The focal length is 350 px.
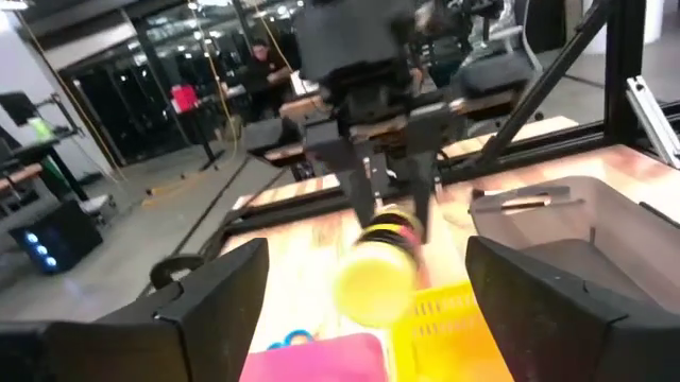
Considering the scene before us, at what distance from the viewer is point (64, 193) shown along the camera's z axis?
370.8 centimetres

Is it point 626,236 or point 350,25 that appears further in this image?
point 626,236

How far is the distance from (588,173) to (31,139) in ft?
15.104

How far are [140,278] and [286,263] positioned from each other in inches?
96.00

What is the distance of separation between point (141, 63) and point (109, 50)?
41.2cm

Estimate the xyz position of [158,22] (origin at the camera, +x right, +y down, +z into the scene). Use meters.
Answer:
(-2.327, -2.181, 4.323)

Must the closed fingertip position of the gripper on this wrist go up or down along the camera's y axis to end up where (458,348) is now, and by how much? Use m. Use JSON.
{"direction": "down", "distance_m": 0.128}

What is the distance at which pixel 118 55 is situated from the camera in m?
4.494

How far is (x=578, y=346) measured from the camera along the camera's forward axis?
0.212ft

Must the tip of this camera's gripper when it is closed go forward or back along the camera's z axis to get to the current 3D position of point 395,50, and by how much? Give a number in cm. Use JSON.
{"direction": "forward", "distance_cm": 5.8}

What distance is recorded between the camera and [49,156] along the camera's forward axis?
142.21 inches

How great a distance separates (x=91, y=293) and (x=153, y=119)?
3055 mm

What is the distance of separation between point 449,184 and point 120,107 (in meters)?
5.429

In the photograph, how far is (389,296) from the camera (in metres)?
0.137

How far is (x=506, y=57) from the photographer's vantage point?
192 mm

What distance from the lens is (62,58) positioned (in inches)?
177.06

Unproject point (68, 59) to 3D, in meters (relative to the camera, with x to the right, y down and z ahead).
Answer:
(-3.625, -1.783, 4.505)

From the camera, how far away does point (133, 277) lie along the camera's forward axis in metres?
2.528

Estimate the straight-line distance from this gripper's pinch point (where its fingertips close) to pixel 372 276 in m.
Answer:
0.032

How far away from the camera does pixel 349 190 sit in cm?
21.9

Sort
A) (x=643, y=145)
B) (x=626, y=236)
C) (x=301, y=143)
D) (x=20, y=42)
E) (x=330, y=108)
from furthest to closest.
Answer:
(x=20, y=42)
(x=643, y=145)
(x=626, y=236)
(x=301, y=143)
(x=330, y=108)

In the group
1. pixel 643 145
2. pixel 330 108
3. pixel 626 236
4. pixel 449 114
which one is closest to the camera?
pixel 449 114

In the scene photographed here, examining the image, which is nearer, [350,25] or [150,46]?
[350,25]

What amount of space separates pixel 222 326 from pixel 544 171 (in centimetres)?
60.9

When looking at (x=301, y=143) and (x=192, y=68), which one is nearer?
(x=301, y=143)

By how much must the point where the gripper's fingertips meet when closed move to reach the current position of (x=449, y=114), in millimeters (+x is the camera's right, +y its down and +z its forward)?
(53, -66, 91)

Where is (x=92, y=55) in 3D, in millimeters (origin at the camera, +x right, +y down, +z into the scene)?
(-3286, -1831, 4485)
